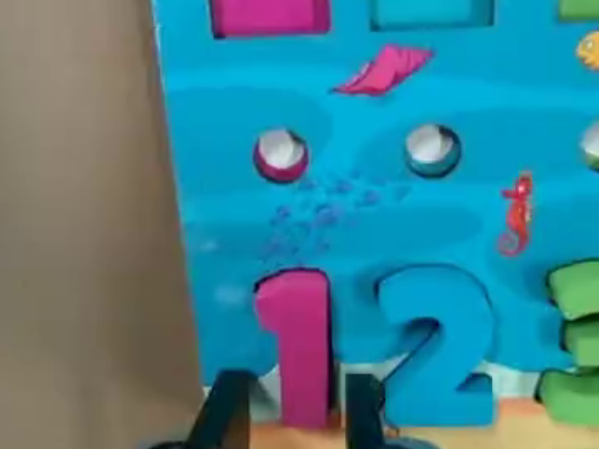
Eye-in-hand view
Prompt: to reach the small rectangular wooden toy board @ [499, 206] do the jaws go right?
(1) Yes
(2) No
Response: 1

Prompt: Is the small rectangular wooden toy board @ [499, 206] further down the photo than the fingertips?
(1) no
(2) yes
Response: 1

